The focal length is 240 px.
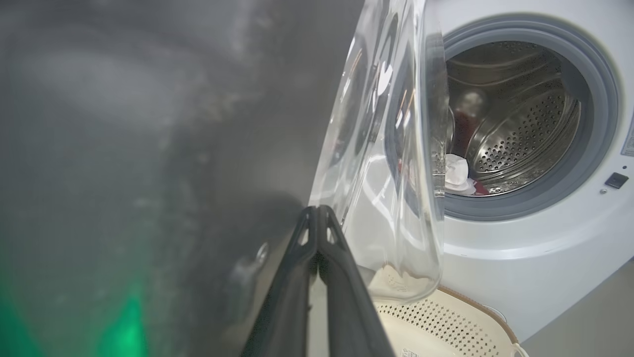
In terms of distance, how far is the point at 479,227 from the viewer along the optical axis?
0.481 m

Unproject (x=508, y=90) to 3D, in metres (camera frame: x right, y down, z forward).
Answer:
(0.517, -0.273, 0.629)

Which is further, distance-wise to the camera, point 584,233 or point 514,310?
point 514,310

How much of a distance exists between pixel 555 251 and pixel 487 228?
4.42 inches

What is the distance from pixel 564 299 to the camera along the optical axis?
0.446 meters

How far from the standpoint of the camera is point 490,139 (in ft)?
2.322

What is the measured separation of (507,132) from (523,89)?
0.391 feet

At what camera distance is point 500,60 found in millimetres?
605

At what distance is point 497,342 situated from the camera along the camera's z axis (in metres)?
0.489

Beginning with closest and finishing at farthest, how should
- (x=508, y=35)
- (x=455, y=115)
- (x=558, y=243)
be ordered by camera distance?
(x=508, y=35) → (x=558, y=243) → (x=455, y=115)

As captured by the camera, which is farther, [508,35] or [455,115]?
[455,115]

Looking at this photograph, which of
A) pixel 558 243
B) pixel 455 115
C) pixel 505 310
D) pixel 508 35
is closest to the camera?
pixel 508 35

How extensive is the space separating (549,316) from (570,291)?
0.080 m

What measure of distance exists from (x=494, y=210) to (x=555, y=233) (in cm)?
10.9

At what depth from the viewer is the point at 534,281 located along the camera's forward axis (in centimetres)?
45.8

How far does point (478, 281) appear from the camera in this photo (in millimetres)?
510

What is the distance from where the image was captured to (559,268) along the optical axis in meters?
0.425

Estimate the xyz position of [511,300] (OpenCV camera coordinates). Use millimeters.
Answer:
(413, 231, 496)

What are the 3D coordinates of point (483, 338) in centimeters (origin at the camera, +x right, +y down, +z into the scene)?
(36.7, 32.6, 51.7)

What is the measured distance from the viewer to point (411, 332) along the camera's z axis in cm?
59.3

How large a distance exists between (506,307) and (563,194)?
0.903ft

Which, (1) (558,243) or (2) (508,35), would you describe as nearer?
(2) (508,35)

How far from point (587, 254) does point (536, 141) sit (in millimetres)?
376
